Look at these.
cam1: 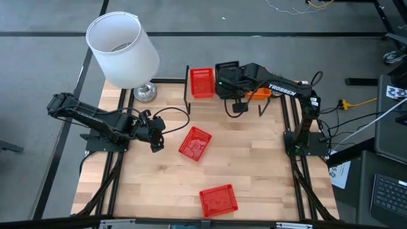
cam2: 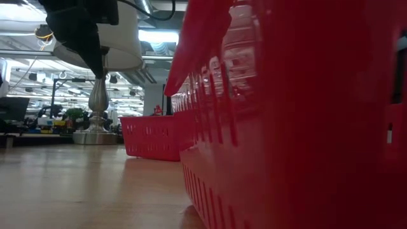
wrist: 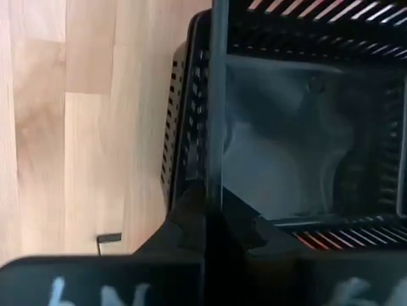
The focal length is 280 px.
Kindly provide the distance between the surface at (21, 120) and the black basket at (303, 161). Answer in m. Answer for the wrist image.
About 0.31m.
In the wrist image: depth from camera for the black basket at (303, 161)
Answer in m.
Roughly 0.33m.
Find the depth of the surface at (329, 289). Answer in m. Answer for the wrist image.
The depth is 0.04m.
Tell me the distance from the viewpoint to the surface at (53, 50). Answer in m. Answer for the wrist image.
About 0.25m.
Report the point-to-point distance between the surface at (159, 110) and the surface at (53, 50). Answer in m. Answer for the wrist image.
Estimated: 0.13m.
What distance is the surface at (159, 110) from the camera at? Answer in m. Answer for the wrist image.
Roughly 0.32m from the viewpoint.
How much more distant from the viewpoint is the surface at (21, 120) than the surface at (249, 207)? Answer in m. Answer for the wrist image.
By about 0.18m.
